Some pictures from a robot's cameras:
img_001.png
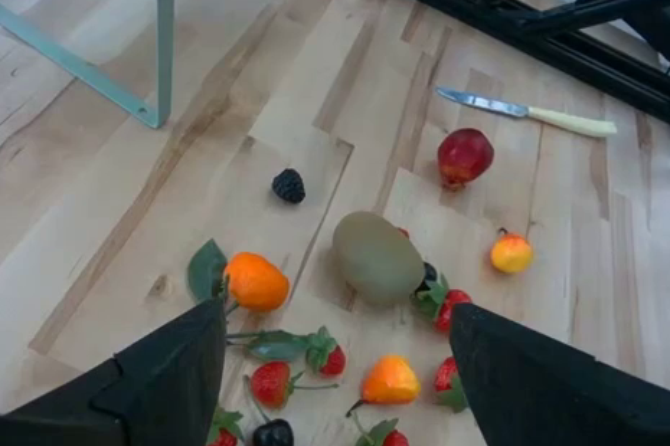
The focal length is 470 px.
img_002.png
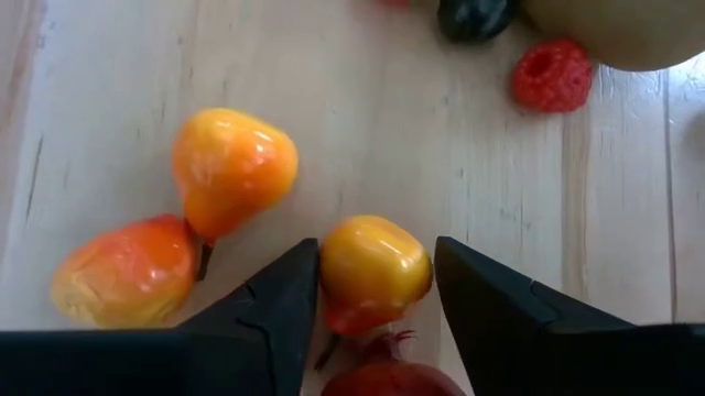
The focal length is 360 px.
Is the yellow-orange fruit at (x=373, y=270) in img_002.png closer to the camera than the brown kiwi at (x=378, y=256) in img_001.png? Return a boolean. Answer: True
